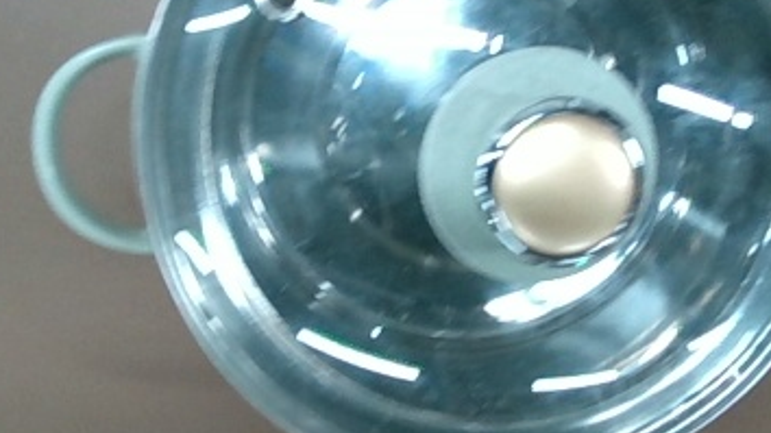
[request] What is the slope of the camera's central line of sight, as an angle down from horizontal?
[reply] about 77°
